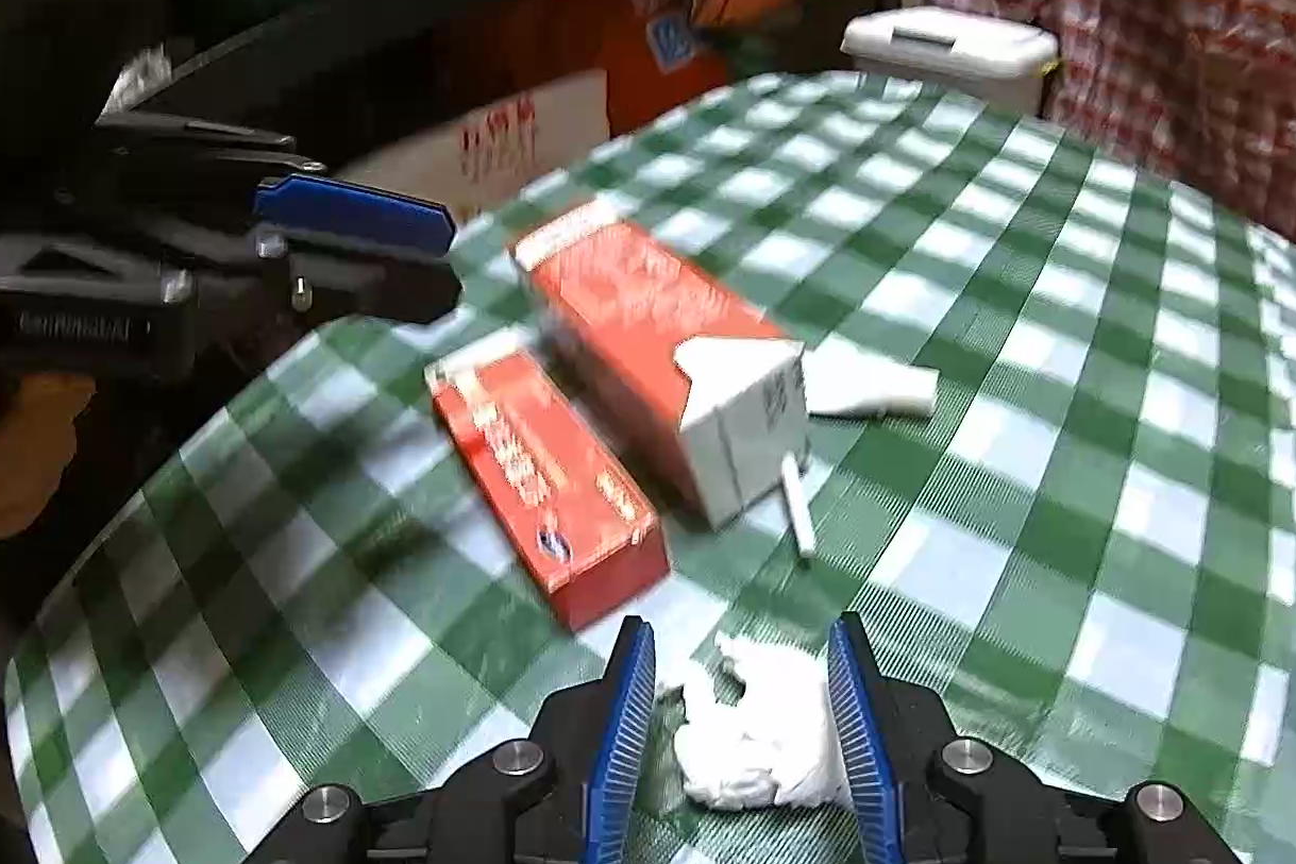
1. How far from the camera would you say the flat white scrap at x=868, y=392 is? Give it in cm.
It's about 21 cm away.
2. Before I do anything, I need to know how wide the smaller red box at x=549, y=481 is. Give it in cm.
About 4 cm, judging by the image.
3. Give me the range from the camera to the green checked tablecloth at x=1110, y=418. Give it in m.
I'd say 0.21 m.
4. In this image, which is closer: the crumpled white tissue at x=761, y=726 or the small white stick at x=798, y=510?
The crumpled white tissue is nearer the lens.
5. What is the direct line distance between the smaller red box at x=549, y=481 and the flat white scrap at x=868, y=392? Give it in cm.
I'd say 11 cm.
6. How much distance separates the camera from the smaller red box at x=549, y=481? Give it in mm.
About 168 mm.
